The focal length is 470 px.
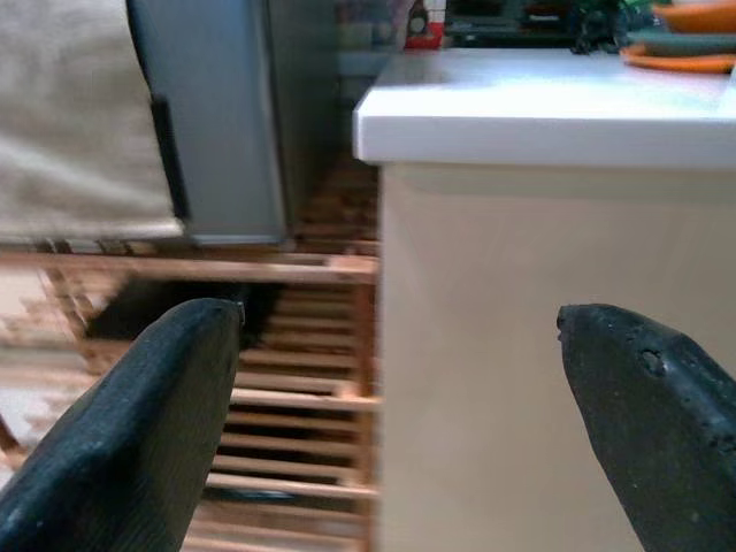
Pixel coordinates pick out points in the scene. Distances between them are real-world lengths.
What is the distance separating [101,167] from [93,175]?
13 mm

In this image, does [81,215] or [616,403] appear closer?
[616,403]

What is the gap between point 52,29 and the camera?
1.248 ft

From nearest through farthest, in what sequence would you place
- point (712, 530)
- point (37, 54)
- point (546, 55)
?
point (712, 530), point (37, 54), point (546, 55)

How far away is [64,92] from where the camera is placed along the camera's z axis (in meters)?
0.404

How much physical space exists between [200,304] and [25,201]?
49.7 cm

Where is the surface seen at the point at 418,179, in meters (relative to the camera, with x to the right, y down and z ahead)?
(0.040, -0.074, 0.374)

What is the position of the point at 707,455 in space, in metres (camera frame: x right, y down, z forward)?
(0.045, 0.024, 0.061)

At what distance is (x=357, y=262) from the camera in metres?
0.487

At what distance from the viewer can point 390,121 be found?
0.355 m

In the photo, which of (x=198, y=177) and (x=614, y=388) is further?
(x=198, y=177)

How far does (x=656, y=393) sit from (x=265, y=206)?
429mm

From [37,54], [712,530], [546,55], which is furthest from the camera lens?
[546,55]

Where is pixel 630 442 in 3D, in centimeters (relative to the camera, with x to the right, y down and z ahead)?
(4.4, 2.9, 7.7)

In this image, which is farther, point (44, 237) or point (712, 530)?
point (44, 237)

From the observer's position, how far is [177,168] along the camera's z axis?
440mm

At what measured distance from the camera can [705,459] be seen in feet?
0.202

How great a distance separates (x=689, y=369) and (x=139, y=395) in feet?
0.256

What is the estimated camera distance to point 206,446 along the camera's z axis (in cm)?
7.7

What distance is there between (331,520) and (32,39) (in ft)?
2.671

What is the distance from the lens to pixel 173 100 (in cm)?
41.1

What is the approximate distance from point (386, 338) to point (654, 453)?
38.9cm

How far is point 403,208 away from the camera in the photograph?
386 millimetres
